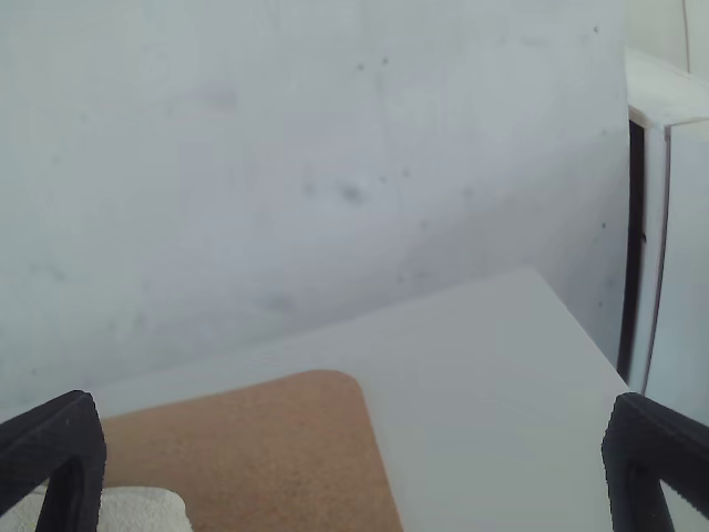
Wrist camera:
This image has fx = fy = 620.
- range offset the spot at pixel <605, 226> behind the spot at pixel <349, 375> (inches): 15.8
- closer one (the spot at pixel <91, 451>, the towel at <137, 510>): spot at pixel <91, 451>
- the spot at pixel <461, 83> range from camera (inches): 28.2
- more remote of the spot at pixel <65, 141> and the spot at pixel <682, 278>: spot at pixel <682, 278>
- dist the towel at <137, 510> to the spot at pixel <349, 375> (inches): 8.0
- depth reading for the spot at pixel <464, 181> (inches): 30.9
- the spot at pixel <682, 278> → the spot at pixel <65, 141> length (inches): 35.1
